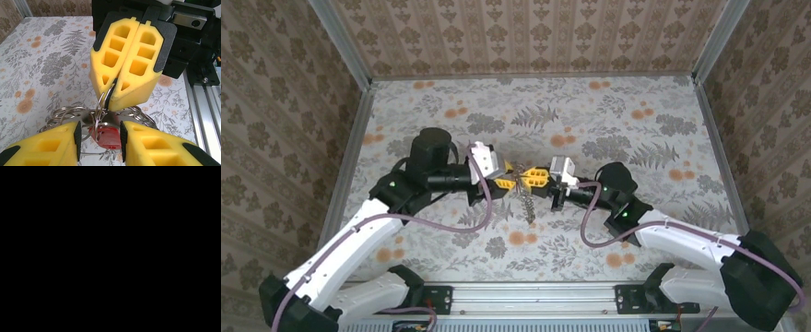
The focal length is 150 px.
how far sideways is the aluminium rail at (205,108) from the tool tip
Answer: 25.7 centimetres to the right
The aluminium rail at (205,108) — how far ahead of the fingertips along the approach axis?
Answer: 21.9 centimetres
